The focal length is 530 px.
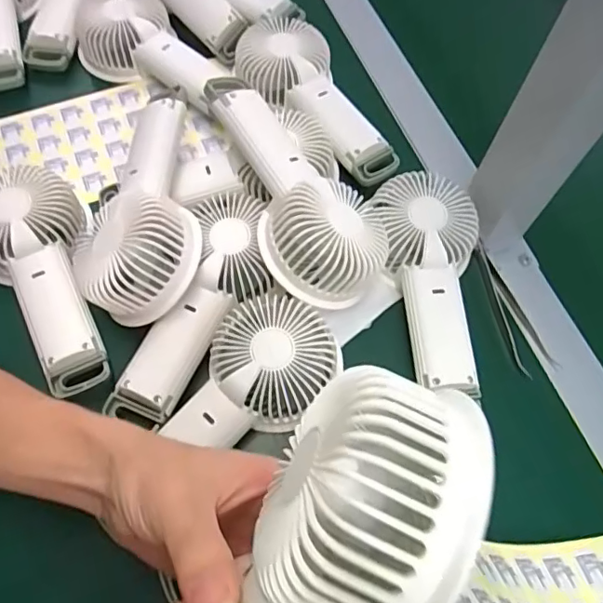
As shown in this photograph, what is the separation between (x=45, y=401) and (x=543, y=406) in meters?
0.31

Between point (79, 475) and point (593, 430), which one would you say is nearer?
point (79, 475)

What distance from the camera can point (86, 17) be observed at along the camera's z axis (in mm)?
463

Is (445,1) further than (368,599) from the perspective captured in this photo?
Yes

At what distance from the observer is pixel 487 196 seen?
1.241 feet

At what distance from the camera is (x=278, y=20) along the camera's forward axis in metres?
0.46

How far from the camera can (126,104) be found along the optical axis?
460 millimetres

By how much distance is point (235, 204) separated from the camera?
1.242 feet

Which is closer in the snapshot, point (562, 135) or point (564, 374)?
point (562, 135)

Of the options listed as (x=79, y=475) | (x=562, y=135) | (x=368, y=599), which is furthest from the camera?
(x=562, y=135)

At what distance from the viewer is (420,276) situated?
370mm

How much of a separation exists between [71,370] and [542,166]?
0.33 m

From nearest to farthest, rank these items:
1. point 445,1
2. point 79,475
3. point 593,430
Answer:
point 79,475 → point 593,430 → point 445,1

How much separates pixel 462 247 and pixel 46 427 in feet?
0.94

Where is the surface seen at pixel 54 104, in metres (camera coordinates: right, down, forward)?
(-0.215, -0.172, 0.458)

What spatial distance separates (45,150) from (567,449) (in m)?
0.46

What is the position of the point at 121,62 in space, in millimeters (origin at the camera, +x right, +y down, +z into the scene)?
(-162, -215, 474)

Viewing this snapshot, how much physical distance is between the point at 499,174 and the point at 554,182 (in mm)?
35

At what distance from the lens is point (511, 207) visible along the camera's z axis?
0.38 metres

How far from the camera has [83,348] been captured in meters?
0.34

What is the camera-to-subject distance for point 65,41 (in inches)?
18.22

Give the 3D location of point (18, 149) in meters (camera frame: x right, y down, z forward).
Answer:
(-0.236, -0.127, 0.438)

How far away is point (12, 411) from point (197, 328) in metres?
0.12
